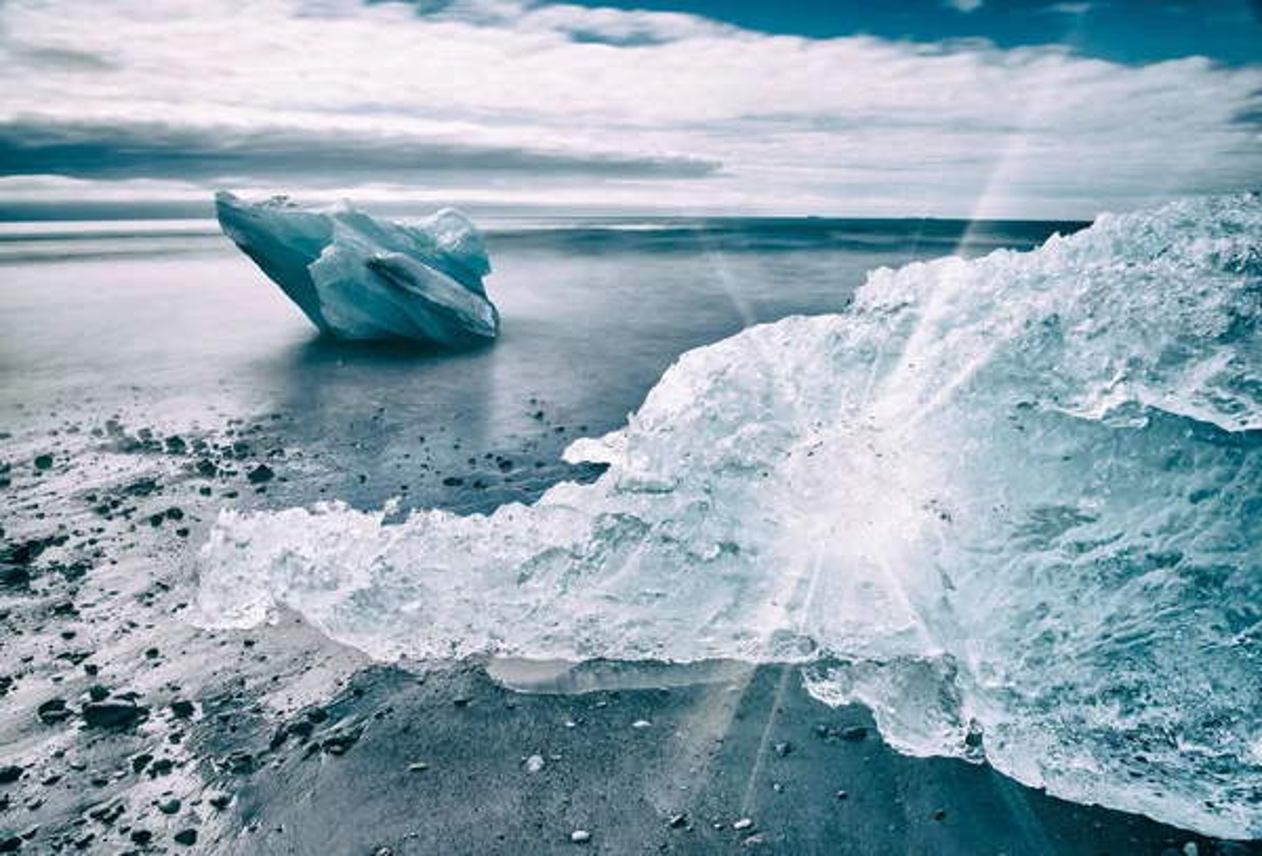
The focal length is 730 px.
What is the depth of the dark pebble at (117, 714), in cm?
379.9
